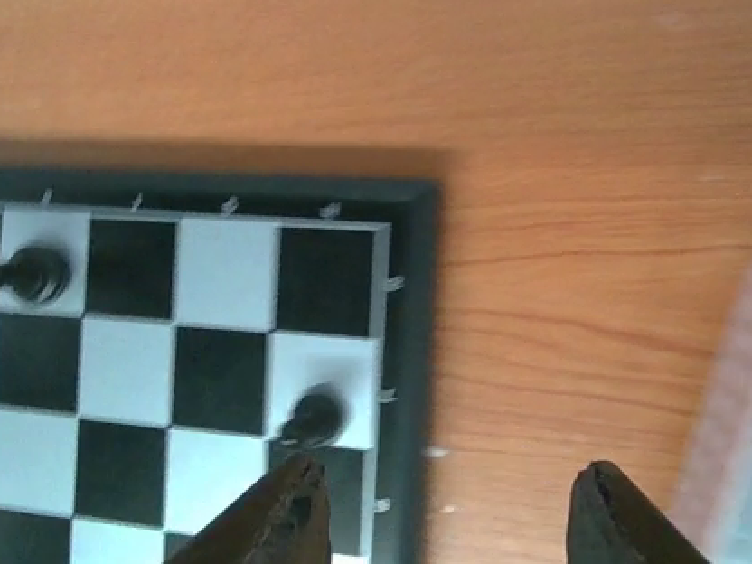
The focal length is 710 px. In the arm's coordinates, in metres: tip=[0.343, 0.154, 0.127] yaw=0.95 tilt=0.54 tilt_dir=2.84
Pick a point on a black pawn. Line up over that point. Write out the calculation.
Black pawn: pixel (315, 422)
Spot straight below the gripper: (532, 367)
Offset right in the image ~ -0.060 m
Offset up in the image ~ -0.014 m
Image right, in the arm's axes = (cos(yaw), sin(yaw)) = (cos(0.95), sin(0.95)) = (0.582, 0.813)
Image up, in the arm's axes = (-sin(yaw), cos(yaw)) = (-0.813, 0.582)
Move = offset right * image right + offset up * image up = -0.060 * (0.582, 0.813) + (-0.014) * (-0.813, 0.582) = (-0.024, -0.057) m
New position = tip + move = (0.343, 0.154) + (-0.024, -0.057) = (0.319, 0.097) m
Distance to move = sqrt((-0.024)**2 + (-0.057)**2) = 0.062 m
Lined up already (within 0.02 m)? 0.062 >= 0.02, so no
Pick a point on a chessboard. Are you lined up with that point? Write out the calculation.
Chessboard: pixel (55, 440)
Spot straight below the gripper: (532, 367)
Offset right in the image ~ -0.148 m
Offset up in the image ~ -0.023 m
Image right, in the arm's axes = (cos(yaw), sin(yaw)) = (cos(0.95), sin(0.95)) = (0.582, 0.813)
Image up, in the arm's axes = (-sin(yaw), cos(yaw)) = (-0.813, 0.582)
Move = offset right * image right + offset up * image up = -0.148 * (0.582, 0.813) + (-0.023) * (-0.813, 0.582) = (-0.067, -0.134) m
New position = tip + move = (0.343, 0.154) + (-0.067, -0.134) = (0.276, 0.020) m
Distance to move = sqrt((-0.067)**2 + (-0.134)**2) = 0.150 m
Lined up (within 0.02 m)? 0.150 >= 0.02, so no
